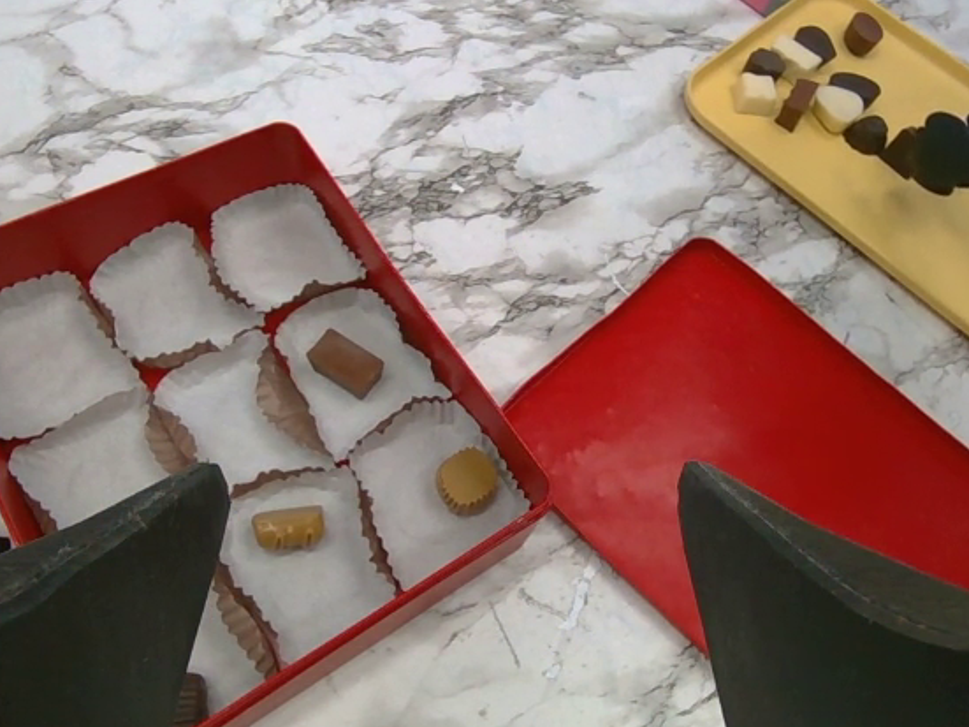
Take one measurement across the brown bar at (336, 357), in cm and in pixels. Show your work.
True span ≈ 3.8 cm
Edge pixels: (315, 343), (375, 383)
Span in pixels = √((375 - 315)² + (383 - 343)²) = 72 px
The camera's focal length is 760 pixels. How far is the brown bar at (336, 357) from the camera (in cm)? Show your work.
Depth = focal length · true span / span in pixels = 760 · 3.8 / 72 = 40.1 cm
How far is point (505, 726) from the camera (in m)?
0.343
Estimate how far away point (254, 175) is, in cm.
41.7
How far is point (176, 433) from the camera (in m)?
0.367
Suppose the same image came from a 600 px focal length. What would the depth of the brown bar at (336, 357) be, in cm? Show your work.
Depth = focal length · true span / span in pixels = 600 · 3.8 / 72 = 31.7 cm
